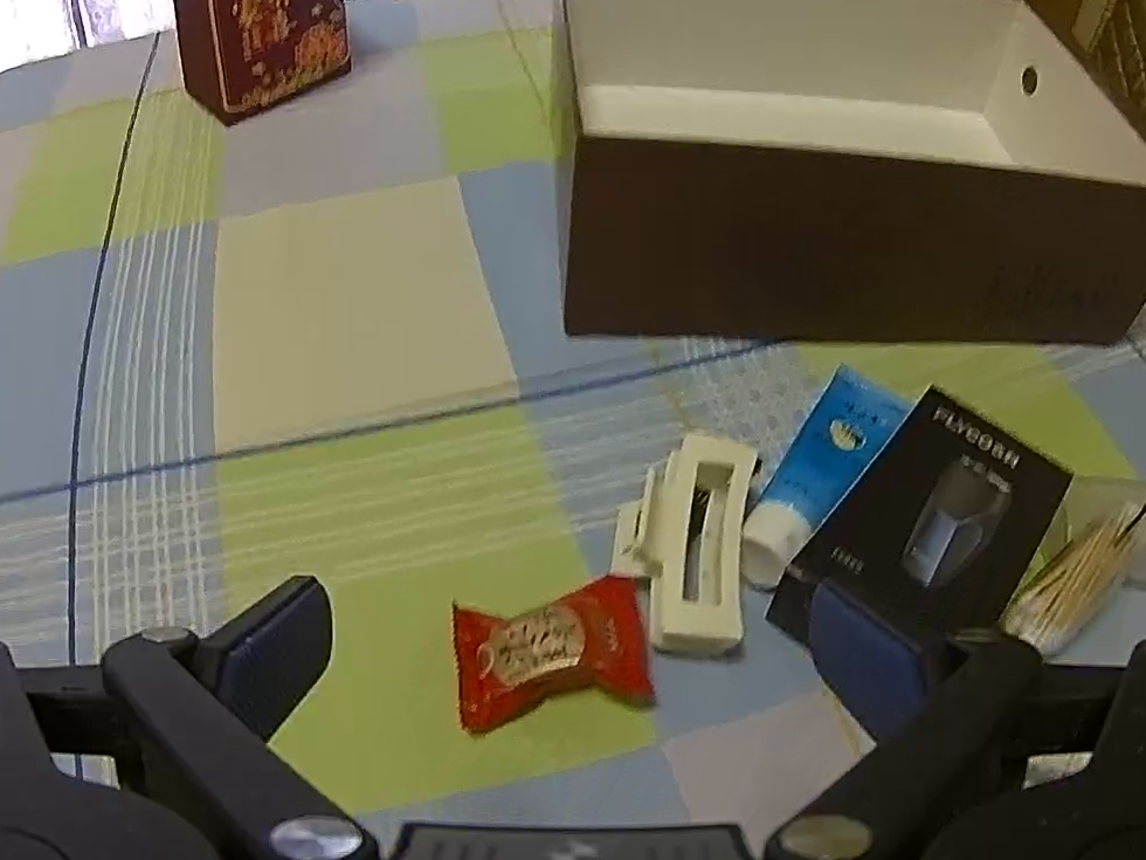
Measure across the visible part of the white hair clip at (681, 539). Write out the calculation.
Actual size ≈ 8.4 cm
Edges: (672, 654), (690, 433)
Apparent size = √((690 - 672)² + (654 - 433)²) = 222 px
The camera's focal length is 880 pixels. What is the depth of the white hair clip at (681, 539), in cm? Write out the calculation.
Depth = focal length × actual size / apparent size = 880 × 8.4 / 222 = 33.3 cm
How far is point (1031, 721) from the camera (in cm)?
8.4
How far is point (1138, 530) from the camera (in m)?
0.280
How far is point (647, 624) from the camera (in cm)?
30.6
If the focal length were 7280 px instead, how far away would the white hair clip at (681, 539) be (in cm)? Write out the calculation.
Depth = focal length × actual size / apparent size = 7280 × 8.4 / 222 = 275.5 cm
